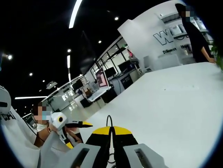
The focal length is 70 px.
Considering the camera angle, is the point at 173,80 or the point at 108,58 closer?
the point at 173,80

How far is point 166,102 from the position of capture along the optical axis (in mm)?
309

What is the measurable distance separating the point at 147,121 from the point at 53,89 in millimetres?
6030

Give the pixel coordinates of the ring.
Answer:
(109, 123)

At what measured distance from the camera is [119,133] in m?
0.079

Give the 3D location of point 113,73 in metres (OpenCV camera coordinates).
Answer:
(0.079, -0.636, 2.879)

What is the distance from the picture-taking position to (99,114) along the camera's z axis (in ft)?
1.877

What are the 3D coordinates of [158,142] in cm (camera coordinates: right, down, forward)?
(15.5, 17.4, 16.3)

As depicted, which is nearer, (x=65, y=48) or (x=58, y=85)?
(x=65, y=48)

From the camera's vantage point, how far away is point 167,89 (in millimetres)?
394

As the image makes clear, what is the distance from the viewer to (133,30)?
5.883 ft

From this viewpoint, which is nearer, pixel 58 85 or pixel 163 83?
pixel 163 83

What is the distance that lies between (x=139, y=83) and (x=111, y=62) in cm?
368.0

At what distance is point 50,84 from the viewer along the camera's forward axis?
3.166 meters

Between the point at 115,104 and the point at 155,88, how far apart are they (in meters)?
0.364

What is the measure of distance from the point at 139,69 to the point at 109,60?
237.9cm

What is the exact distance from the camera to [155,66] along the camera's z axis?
5.602 feet

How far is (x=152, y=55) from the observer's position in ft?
6.095
